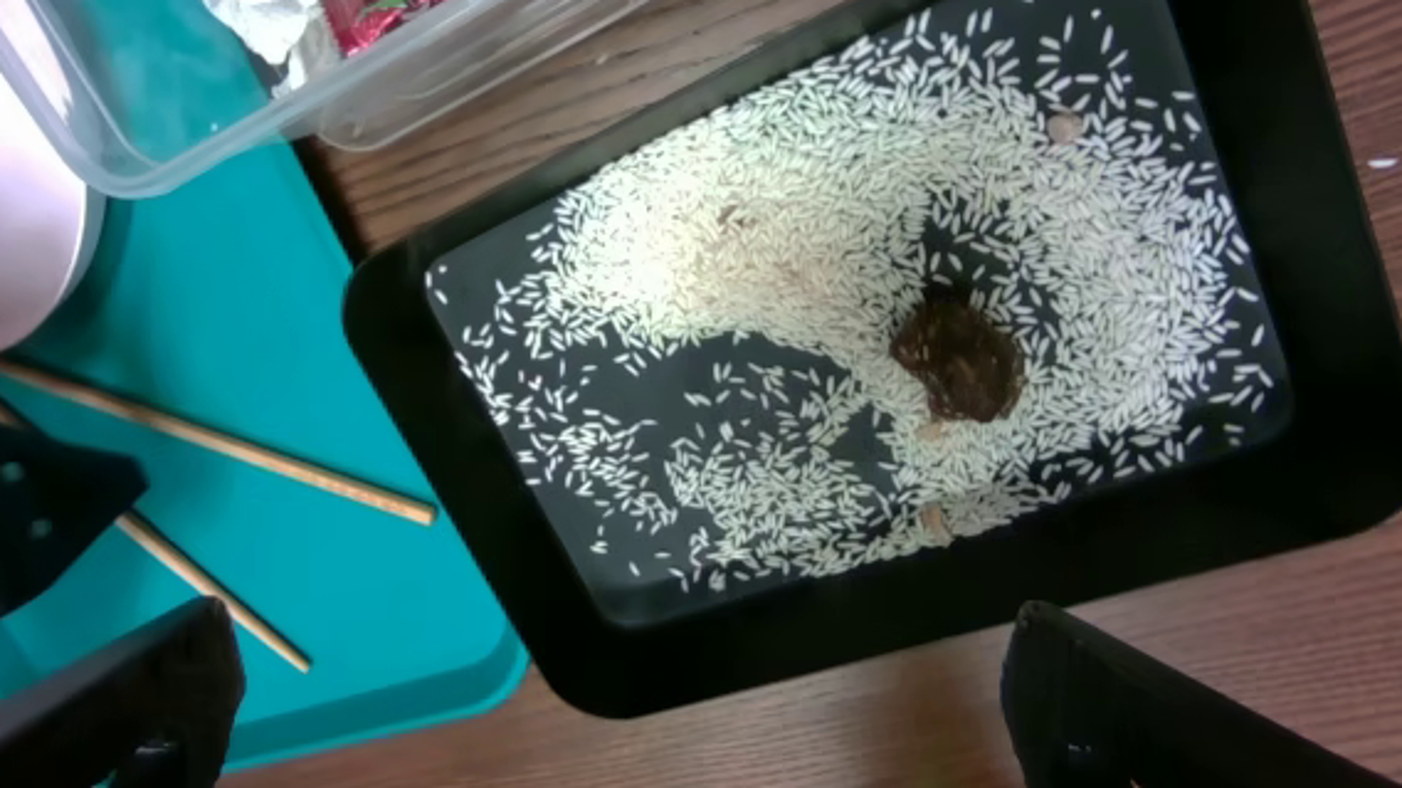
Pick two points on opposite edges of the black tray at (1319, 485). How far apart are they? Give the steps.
True size ≈ 28.4 cm
Edge pixels: (413, 448), (1354, 173)
Apparent size = √((1354 − 413)² + (448 − 173)²) = 980 px
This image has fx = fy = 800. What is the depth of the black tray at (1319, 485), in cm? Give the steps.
Depth = focal length × true size ÷ apparent size = 800 × 28.4 ÷ 980 = 23.2 cm
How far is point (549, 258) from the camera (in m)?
0.281
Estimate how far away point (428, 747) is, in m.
0.370
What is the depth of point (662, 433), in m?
0.293
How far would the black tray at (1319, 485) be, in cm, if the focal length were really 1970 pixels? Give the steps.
Depth = focal length × true size ÷ apparent size = 1970 × 28.4 ÷ 980 = 57.1 cm
